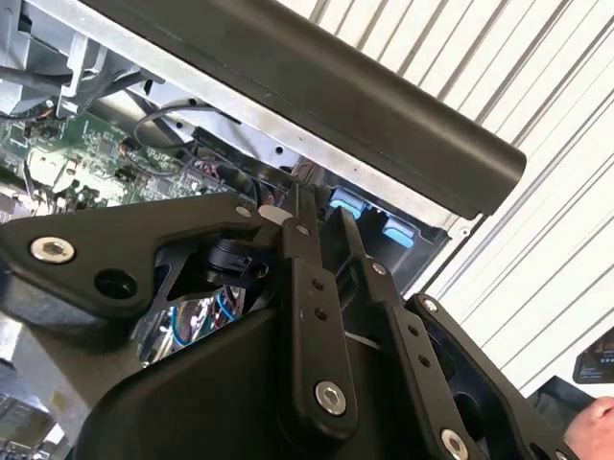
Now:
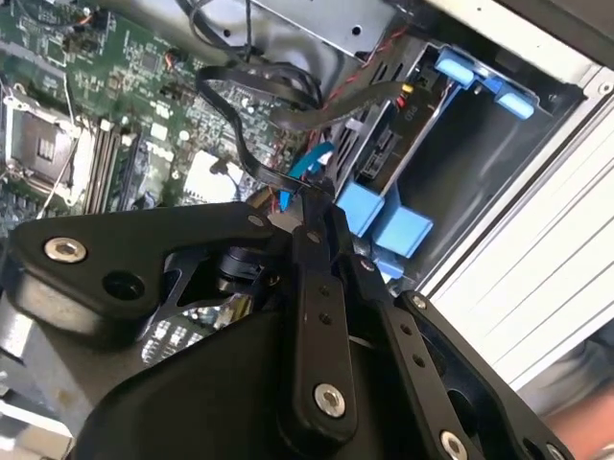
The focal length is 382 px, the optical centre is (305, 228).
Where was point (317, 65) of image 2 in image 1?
hidden
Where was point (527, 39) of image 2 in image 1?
[397, 193]
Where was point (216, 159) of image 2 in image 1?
hidden
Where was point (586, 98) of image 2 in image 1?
[451, 238]
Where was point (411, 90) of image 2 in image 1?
hidden
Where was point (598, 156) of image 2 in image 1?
[513, 243]
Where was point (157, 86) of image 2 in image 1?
[113, 168]
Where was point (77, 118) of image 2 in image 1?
[35, 192]
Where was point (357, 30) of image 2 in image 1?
[280, 149]
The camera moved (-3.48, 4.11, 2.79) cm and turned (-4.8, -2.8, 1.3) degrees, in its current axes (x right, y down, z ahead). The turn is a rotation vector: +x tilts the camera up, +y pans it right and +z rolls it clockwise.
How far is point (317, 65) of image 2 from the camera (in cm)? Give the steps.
In image 1: hidden, so can't triangulate
Estimated depth: about 30.5 cm
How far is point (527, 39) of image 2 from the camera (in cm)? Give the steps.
In image 1: (397, 193)
Lens distortion: small
Without the rotation = (397, 193) rotated by (4.8, 2.8, -1.3) degrees = (417, 157)
Shift in y = 157 - 39 = 118 px
Pixels from centre = 157 - 228 = -71 px
Depth = (focal length * move down - pixels from centre * move ahead) / shift = (382 * 4.11 - (-71) * 2.79) / 118 = (1570.02 - (-198.09)) / 118 = 1768.11 / 118 = 15.0 cm
